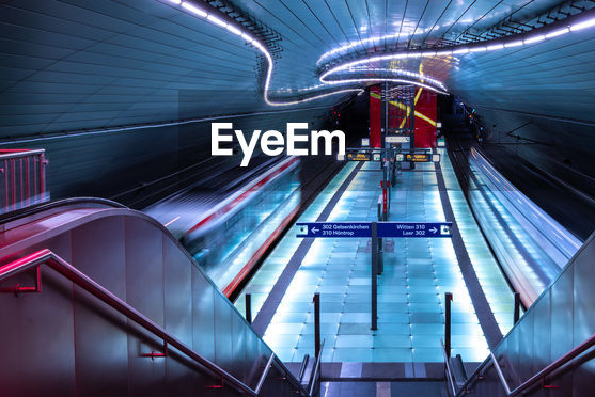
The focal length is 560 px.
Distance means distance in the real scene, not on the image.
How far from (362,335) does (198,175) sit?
15015 millimetres

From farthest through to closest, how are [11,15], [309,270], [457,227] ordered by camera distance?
[457,227]
[309,270]
[11,15]

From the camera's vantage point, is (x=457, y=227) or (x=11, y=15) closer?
(x=11, y=15)

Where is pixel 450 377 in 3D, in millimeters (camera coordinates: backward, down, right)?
(-8542, 2655, 2372)

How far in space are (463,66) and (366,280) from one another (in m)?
8.88

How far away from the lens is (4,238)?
2.55 m

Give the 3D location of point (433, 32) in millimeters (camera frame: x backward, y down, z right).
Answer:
(-12666, -3954, 3272)

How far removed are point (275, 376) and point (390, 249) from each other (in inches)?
359

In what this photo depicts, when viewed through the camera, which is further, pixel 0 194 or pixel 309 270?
pixel 309 270

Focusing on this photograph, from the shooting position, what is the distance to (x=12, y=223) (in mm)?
2814

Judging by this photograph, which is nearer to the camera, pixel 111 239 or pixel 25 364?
pixel 25 364

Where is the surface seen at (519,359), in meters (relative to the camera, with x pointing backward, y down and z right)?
(-6.14, 1.76, 2.50)

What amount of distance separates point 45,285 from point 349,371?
7708 mm

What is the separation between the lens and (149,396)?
12.3 ft

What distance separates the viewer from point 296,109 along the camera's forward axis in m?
30.5

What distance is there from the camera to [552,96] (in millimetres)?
16266

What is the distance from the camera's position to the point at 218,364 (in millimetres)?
5651

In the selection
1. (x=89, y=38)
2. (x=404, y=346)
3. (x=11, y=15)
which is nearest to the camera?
(x=11, y=15)

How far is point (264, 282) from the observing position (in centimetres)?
1433

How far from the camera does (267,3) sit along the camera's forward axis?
923 centimetres

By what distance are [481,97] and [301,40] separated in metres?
15.6

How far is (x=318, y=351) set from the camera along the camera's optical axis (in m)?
10.0

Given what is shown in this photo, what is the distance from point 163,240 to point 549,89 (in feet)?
46.8
